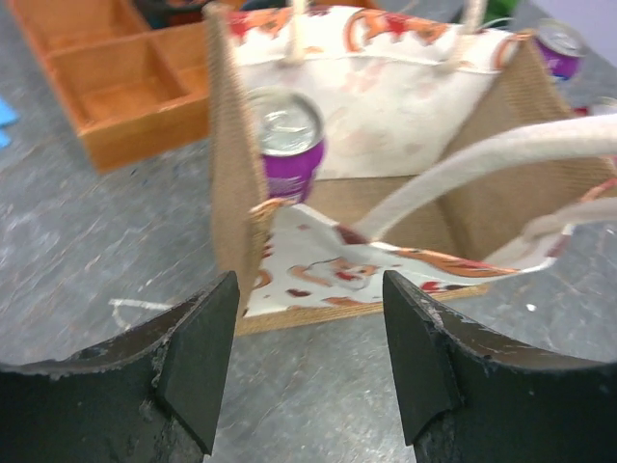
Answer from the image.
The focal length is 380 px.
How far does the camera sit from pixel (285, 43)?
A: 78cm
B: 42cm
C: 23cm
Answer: C: 23cm
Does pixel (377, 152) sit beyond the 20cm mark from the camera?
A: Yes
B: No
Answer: A: Yes
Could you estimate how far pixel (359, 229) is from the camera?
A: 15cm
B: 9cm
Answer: A: 15cm
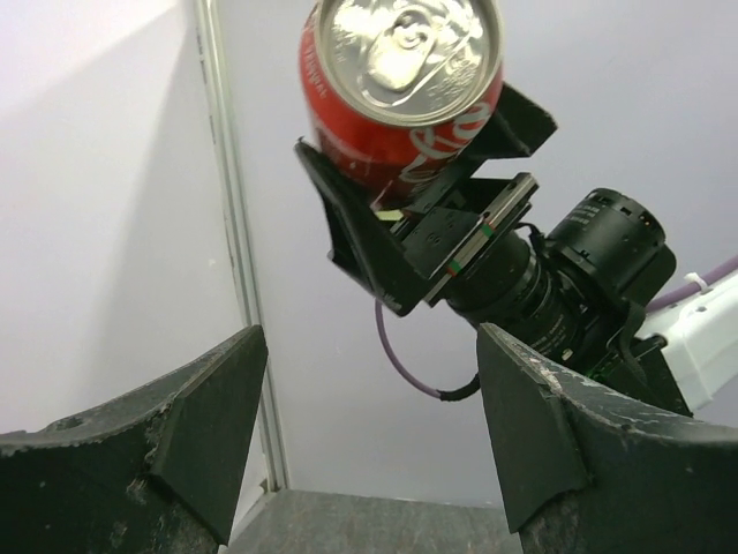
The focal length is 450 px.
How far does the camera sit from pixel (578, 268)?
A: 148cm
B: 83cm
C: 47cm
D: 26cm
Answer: D: 26cm
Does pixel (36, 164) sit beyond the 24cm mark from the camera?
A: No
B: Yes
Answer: B: Yes
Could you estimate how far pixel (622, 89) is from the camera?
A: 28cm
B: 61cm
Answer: B: 61cm
